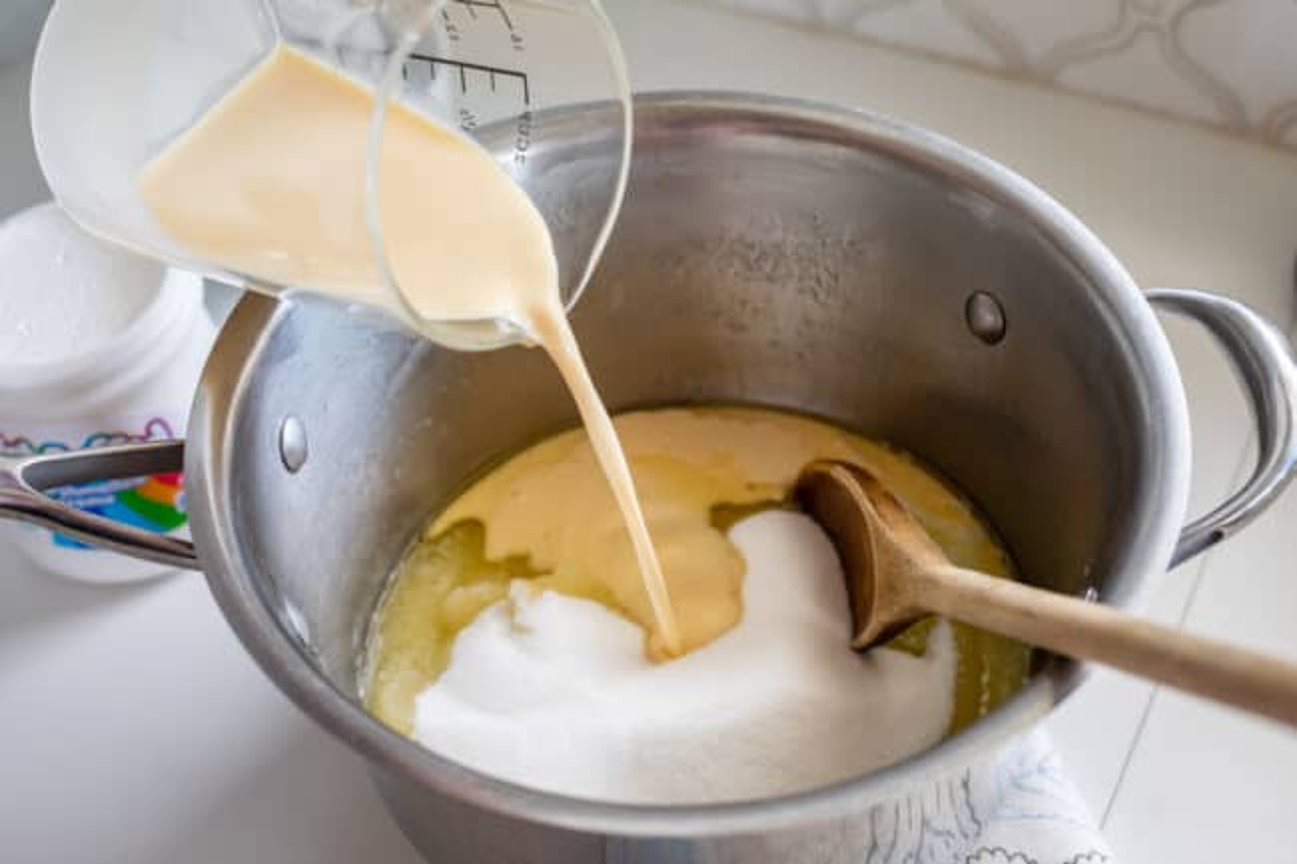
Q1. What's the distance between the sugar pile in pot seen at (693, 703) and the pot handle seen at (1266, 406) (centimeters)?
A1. 17.3

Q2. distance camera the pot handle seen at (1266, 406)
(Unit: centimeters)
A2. 53.9

